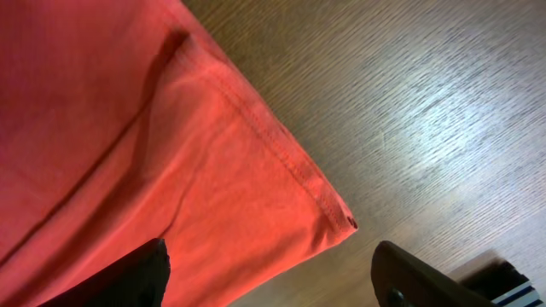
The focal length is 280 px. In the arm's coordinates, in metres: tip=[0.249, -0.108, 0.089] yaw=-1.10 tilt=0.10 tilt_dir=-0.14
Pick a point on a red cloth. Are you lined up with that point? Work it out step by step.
Red cloth: pixel (150, 153)
Going straight down, the gripper lands at: (262, 154)
Offset right in the picture ≈ -0.074 m
Offset up in the picture ≈ 0.002 m
Picture right, in the arm's axes = (cos(yaw), sin(yaw)) = (cos(-1.10), sin(-1.10)) = (0.454, -0.891)
Picture up, in the arm's axes = (-sin(yaw), cos(yaw)) = (0.891, 0.454)
Move = offset right × picture right + offset up × picture up = -0.074 × (0.454, -0.891) + 0.002 × (0.891, 0.454) = (-0.032, 0.067) m
Goal = tip + move = (0.249, -0.108) + (-0.032, 0.067) = (0.217, -0.041) m
Length of the move = √((-0.032)² + 0.067²) = 0.074 m
Lined up (within 0.02 m)? 0.074 ≥ 0.02, so no
